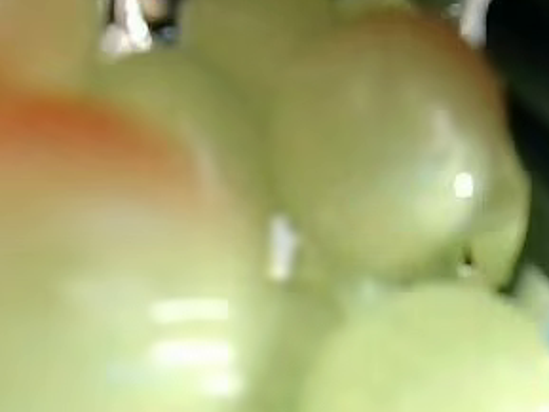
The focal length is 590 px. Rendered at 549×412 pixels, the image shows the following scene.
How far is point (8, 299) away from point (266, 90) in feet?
0.113

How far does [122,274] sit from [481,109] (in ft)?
0.131

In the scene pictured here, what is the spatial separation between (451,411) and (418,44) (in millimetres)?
40

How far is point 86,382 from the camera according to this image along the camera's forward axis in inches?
2.30

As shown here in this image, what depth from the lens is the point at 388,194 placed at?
0.063 m

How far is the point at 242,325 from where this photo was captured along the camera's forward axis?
0.062 metres

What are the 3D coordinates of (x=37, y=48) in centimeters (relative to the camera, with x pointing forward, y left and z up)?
(6.3, 2.2, 1.4)

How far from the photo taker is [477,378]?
0.062 meters

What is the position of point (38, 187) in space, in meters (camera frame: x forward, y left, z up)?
(0.059, 0.021, 0.001)

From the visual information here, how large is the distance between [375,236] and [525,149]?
1.8 centimetres

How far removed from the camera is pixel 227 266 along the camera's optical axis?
0.202ft

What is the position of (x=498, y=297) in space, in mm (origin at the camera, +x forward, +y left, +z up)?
(72, -28, -11)

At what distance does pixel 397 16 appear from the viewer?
2.67 inches

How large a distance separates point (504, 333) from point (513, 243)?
0.52 inches

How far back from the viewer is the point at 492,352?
0.206 ft

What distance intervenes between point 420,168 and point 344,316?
0.73 inches

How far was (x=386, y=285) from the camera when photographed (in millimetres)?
65

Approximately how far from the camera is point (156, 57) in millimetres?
72
